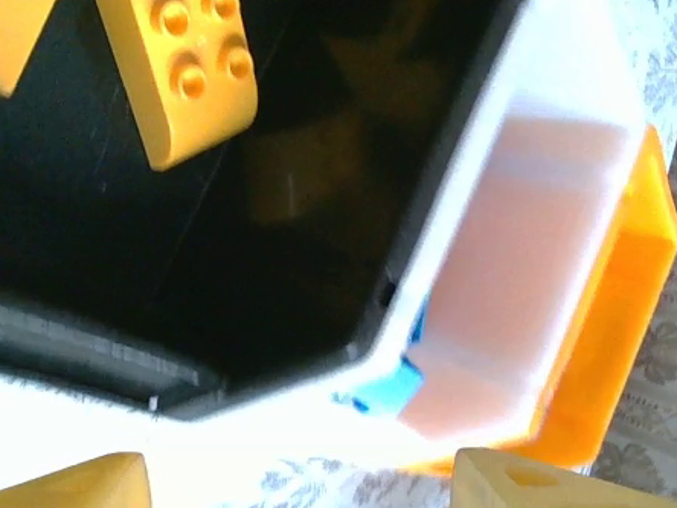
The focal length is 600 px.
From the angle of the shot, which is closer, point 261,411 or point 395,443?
point 261,411

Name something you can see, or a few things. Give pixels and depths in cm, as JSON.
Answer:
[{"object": "white plastic rectangular bin", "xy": [476, 151], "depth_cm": 16.0}, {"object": "orange-yellow plastic rectangular bin", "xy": [644, 228], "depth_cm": 33.6}]

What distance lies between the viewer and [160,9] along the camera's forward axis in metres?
0.142

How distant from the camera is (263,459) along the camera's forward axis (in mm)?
249

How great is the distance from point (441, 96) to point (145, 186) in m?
0.089

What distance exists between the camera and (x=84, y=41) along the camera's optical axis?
0.152 meters

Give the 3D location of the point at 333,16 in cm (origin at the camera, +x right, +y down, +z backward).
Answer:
(-0.2, -7.6, -19.0)

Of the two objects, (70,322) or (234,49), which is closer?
(70,322)

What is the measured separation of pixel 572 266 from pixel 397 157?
0.122 metres

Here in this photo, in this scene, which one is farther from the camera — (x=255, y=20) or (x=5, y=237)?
(x=255, y=20)

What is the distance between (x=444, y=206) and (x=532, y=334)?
109mm

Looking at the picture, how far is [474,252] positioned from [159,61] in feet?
0.552

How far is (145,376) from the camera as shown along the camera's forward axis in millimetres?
145

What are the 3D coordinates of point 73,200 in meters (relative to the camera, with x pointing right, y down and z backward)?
(-0.074, -0.015, -0.160)

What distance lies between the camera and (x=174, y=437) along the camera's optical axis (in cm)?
20.9

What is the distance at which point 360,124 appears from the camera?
0.168 meters

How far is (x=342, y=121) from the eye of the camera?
17.2 centimetres

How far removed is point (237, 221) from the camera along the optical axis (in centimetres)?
17.9
